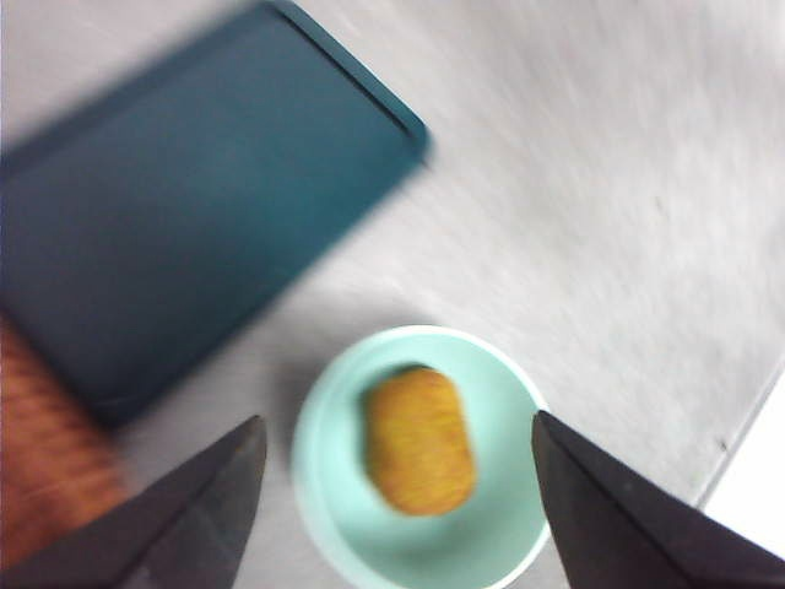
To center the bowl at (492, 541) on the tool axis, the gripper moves 4.3 centimeters right and 13.6 centimeters down.
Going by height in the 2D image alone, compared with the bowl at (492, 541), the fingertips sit higher.
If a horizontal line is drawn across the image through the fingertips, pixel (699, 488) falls below it.
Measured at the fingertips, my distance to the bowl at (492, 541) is 17.9 centimeters.
